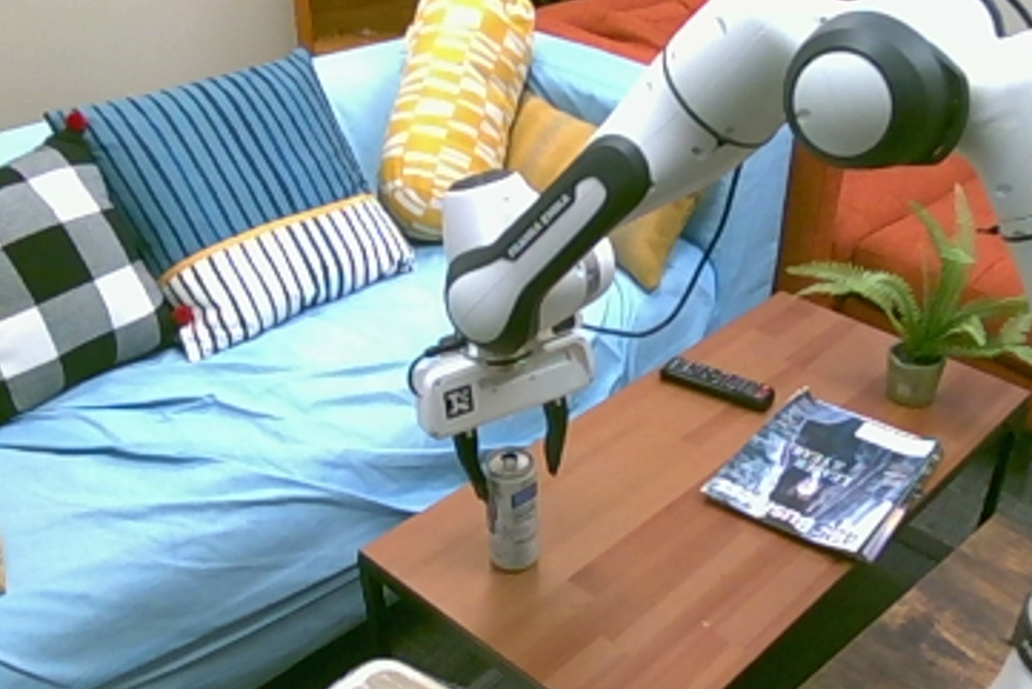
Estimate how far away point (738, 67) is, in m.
0.828
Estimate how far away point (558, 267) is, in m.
0.944
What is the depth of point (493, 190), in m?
1.070
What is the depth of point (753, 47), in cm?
81.7
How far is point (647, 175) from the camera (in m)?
0.888
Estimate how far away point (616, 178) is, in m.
0.888
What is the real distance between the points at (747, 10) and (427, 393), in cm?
50.4
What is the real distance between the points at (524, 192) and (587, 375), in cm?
23.5
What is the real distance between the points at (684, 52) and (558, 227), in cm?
17.0
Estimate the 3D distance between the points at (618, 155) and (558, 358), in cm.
35.9
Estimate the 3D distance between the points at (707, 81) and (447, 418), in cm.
46.7
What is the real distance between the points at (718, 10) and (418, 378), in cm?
48.4
